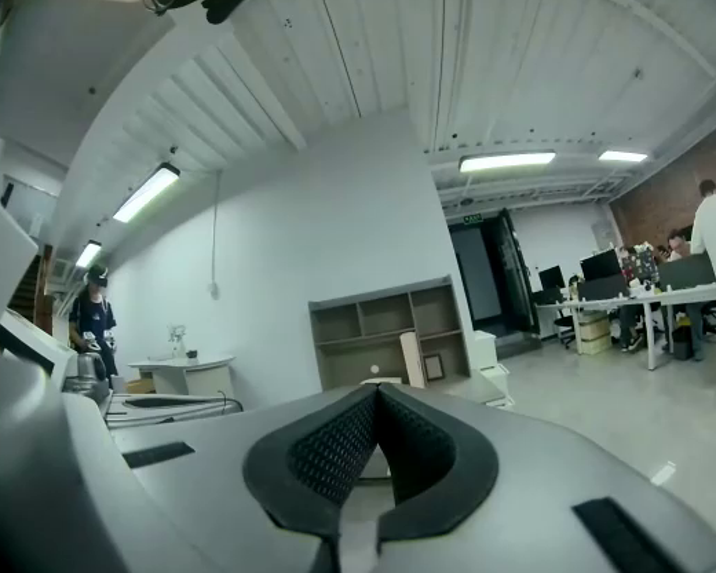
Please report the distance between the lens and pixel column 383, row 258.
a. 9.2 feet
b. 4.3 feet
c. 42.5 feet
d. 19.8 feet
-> b
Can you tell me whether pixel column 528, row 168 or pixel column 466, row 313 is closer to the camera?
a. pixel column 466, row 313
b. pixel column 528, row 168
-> a
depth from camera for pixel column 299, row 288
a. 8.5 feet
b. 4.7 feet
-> b
